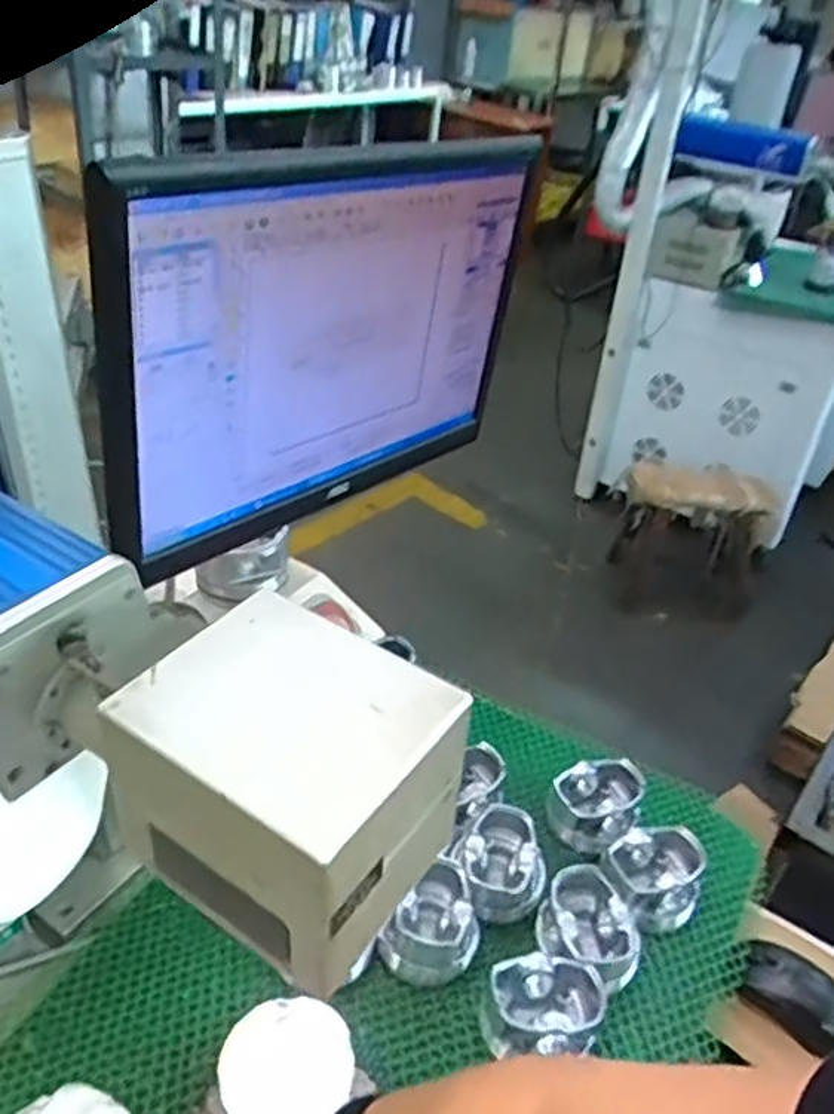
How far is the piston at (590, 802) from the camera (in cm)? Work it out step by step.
Edges: (546, 799), (642, 799)
Real span ≈ 8.8 cm
Span in pixels = 642 - 546 = 96 px
Focal length ≈ 850 px
Depth = focal length · real span / span in pixels = 850 · 8.8 / 96 = 77.9 cm
